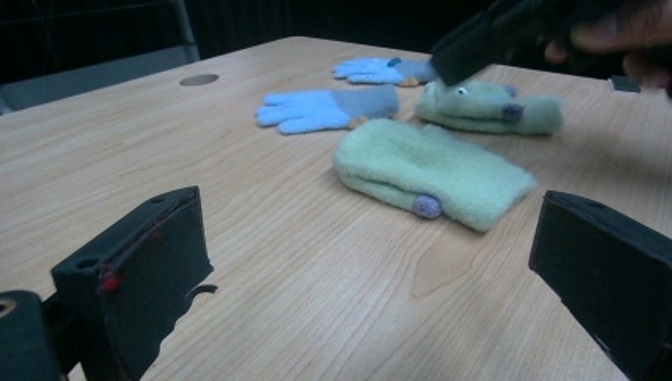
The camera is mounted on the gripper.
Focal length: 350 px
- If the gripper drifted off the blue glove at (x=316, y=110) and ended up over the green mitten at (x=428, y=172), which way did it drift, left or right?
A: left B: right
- B
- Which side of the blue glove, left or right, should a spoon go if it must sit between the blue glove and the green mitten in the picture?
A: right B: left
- A
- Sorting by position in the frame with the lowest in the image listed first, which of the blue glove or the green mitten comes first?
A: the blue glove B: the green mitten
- B
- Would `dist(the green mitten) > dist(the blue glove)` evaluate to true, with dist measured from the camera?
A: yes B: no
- B
